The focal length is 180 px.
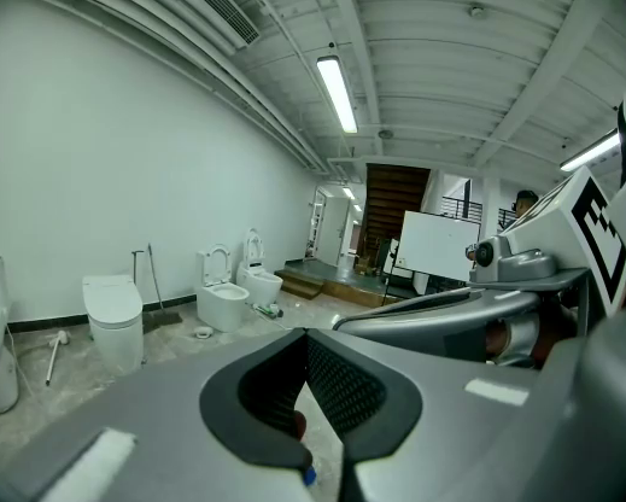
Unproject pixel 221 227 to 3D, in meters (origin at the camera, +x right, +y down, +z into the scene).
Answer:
(-1.192, -0.302, 2.189)

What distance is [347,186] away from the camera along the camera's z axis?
494.0cm

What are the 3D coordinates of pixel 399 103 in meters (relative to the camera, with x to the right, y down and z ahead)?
(1.089, -1.811, 1.730)

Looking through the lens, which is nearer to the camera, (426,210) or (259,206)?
(259,206)

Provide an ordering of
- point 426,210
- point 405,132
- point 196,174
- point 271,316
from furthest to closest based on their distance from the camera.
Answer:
point 426,210 > point 405,132 > point 271,316 > point 196,174

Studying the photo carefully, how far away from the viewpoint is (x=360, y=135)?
2767 mm

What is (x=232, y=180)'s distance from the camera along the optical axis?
7.072ft

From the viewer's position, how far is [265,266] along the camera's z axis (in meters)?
3.306

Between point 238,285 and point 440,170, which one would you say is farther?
point 440,170

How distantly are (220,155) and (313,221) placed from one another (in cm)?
344.8

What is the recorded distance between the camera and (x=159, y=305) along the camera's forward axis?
1542mm

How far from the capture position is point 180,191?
155.3 centimetres

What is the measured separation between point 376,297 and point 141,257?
331.3 cm

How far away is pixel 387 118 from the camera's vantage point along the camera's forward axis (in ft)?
6.886

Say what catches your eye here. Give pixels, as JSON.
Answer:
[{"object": "brush", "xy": [53, 355]}]

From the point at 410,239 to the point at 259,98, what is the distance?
273.7 cm

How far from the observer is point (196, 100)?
1342 mm

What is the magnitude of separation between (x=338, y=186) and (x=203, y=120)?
4226 millimetres
